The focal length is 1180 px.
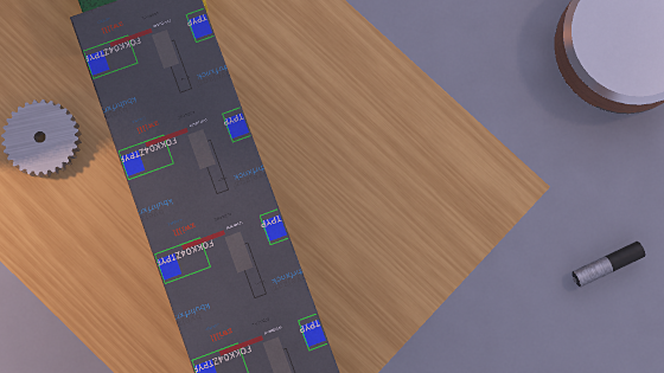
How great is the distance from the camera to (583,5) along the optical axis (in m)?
0.70

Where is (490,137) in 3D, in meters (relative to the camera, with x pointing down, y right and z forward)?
(-0.030, 0.097, 0.726)

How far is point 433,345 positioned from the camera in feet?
2.32

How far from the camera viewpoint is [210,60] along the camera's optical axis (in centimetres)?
54.3

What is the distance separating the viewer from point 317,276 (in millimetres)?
711

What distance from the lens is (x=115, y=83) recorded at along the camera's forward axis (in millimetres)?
541

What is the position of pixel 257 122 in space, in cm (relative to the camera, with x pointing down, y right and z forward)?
(-3.9, -4.5, 72.4)

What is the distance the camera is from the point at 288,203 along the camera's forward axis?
71.7 cm

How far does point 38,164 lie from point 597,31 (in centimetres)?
34.2

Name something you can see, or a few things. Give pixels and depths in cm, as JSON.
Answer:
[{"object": "box", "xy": [217, 232], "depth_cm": 53.1}, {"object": "gear", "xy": [29, 135], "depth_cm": 71.0}, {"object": "can", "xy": [629, 40], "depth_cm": 70.1}]

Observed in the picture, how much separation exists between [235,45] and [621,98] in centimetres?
23.6

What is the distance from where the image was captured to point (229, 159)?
0.54 meters

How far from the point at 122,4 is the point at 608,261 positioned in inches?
13.09

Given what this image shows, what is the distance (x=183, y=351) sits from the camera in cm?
70.3
